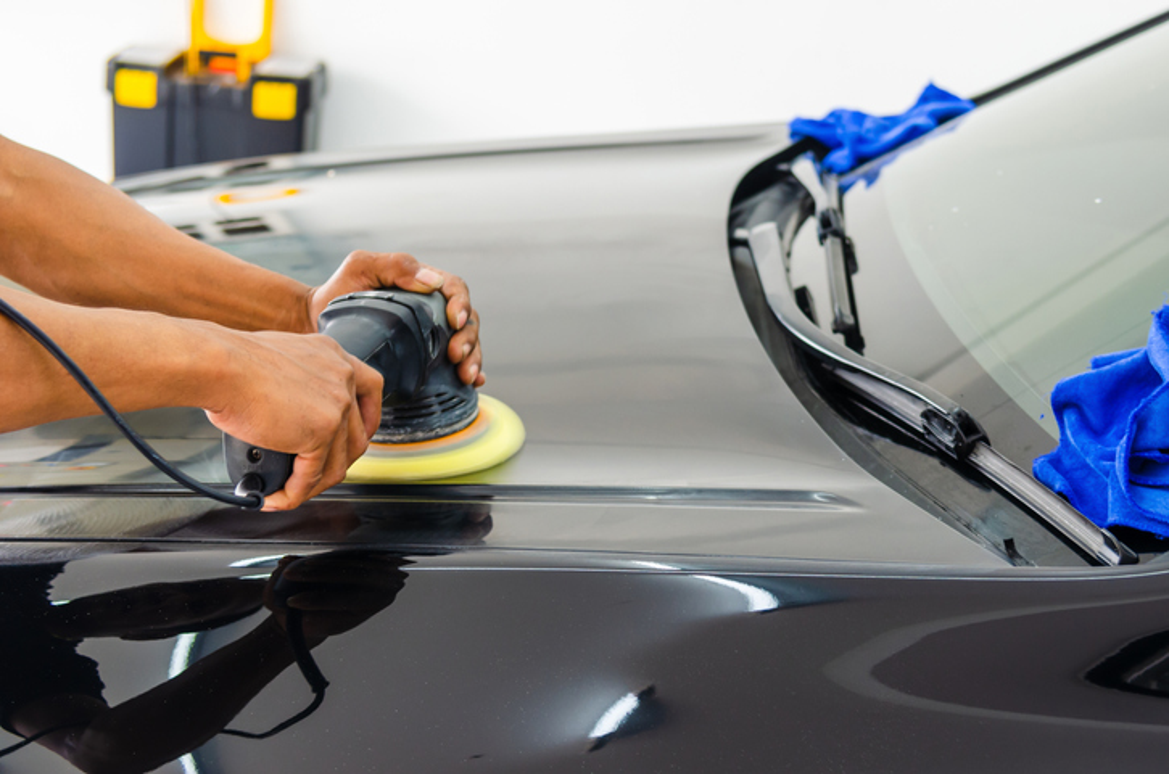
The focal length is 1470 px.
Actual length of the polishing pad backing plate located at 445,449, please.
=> Approximately 0.15 meters.
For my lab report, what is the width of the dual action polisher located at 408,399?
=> I'd estimate 0.16 meters.
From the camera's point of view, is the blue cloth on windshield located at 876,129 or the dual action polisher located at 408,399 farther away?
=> The blue cloth on windshield is deeper.
